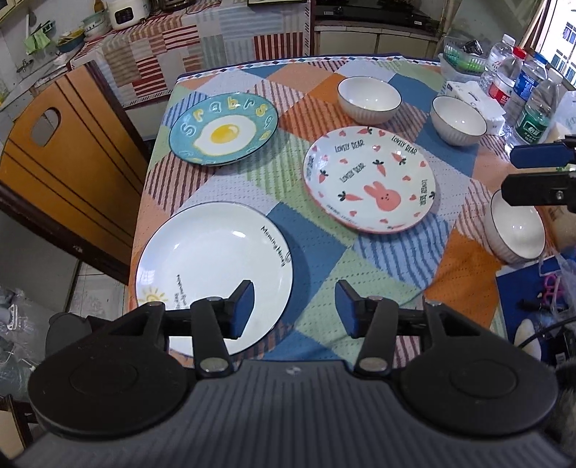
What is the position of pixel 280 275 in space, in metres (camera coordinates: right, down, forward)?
(-0.009, 0.048, 0.314)

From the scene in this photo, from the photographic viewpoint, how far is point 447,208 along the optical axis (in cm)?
36.3

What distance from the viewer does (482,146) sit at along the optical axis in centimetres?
42.9

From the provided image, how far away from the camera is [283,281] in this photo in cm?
30.6

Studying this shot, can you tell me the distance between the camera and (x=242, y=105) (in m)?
0.48

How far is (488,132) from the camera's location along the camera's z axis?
439mm

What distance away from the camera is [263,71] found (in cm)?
57.1

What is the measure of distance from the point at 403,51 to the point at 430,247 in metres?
1.42

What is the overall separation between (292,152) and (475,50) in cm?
63.5

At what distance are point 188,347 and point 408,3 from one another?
1.81 m

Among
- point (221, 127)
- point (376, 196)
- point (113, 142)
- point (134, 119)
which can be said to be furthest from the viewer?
point (134, 119)

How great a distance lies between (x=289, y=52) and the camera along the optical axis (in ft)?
3.84

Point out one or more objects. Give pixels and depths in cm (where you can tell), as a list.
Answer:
- pink bunny plate (368, 180): 38.9 cm
- wooden chair (63, 151): 39.1 cm
- blue notebook (521, 289)
- tissue box (478, 104): 41.9 cm
- white sun plate (212, 267): 33.8 cm
- blue egg plate (223, 129): 46.0 cm

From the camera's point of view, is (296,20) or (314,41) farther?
(314,41)

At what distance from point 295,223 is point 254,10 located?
1.18m

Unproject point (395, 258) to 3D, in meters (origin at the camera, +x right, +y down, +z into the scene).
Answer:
(0.140, 0.033, 0.335)

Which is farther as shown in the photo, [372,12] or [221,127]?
[372,12]

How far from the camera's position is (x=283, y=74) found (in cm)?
55.7
